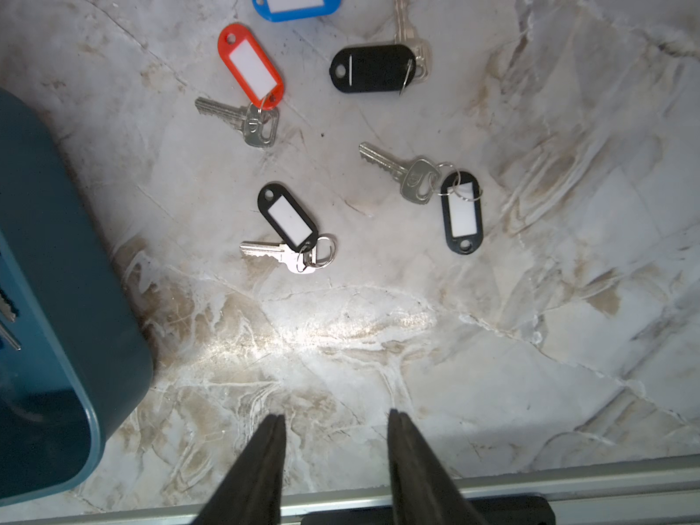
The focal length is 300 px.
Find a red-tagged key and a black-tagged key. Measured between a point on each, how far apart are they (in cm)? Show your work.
Red-tagged key: at (249, 64), depth: about 17.3 cm
Black-tagged key: at (365, 68), depth: about 16.8 cm
Offset in the image plane: about 6.8 cm
Depth offset = 17.3 - 16.8 = 0.5 cm
Distance = sqrt(offset in the image plane^2 + depth offset^2) = sqrt(6.8^2 + 0.5^2) = 6.8 cm
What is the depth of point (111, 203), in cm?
20.3
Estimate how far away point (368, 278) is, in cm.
20.0
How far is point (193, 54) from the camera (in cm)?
17.7
